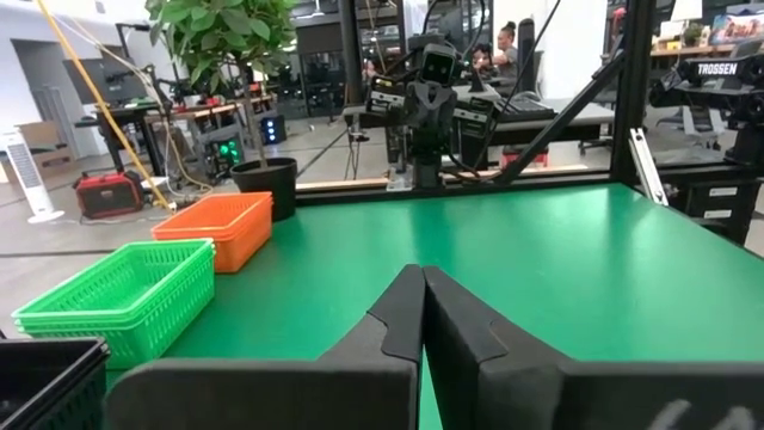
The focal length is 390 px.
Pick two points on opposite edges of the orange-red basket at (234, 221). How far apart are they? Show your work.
True size ≈ 17.4 cm
Edges: (152, 232), (271, 232)
Apparent size = 271 - 152 = 119 px
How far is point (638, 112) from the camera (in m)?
0.722
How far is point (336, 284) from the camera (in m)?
0.484
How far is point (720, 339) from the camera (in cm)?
33.1
